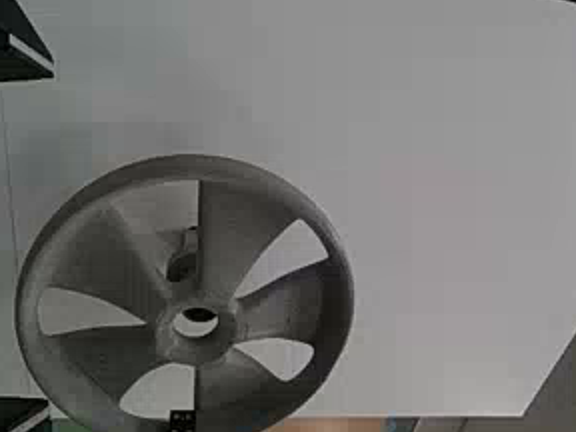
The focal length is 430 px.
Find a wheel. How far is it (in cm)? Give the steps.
Position in the image: (91, 259)
Opposite edges: (17, 302), (353, 302)
Span in the image = 353 − 17 = 336 px
Actual span ≈ 27.0 cm
Distance from the camera = focal length × actual span / span in the image = 430 × 27.0 / 336 = 34.6 cm
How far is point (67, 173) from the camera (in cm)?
43.0
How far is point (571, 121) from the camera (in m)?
0.476
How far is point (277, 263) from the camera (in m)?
0.515
